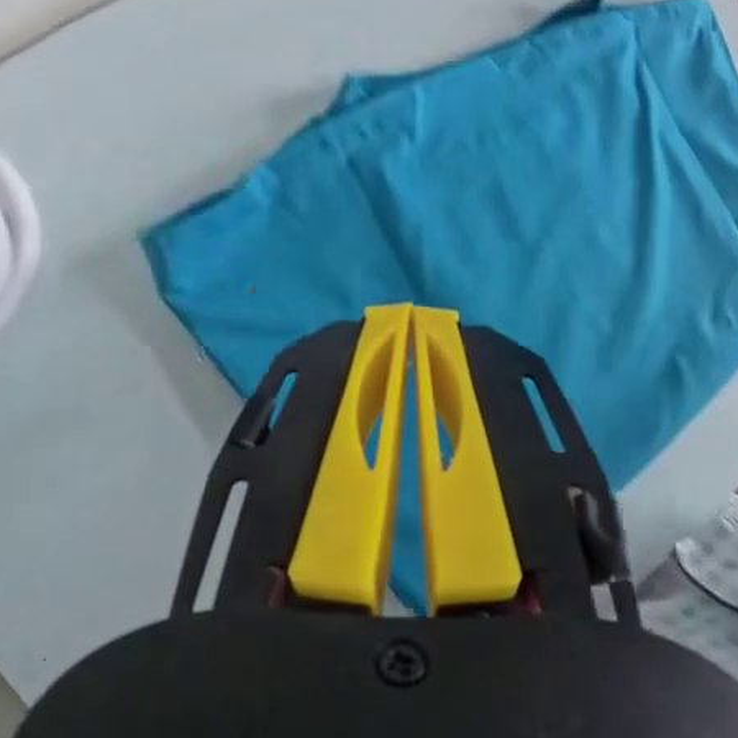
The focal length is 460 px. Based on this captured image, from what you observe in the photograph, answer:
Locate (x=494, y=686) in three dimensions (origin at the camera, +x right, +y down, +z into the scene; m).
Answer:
(0.014, 0.039, 0.047)

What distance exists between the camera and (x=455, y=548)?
2.70 inches

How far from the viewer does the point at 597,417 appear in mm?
340

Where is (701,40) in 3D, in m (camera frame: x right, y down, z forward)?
(0.375, -0.368, 0.346)

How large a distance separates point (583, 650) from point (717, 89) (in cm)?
56.8

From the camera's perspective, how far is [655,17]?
0.341m

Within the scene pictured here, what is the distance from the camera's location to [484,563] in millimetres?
66

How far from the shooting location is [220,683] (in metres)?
0.049

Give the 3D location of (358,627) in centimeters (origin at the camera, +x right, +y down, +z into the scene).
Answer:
(-0.2, 3.3, 5.5)

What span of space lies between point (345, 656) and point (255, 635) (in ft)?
0.039

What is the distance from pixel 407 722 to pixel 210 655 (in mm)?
25

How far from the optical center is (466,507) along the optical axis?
0.242ft

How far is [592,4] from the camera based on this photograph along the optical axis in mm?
338

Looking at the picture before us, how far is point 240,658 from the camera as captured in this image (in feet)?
0.170

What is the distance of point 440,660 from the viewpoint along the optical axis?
0.166 ft
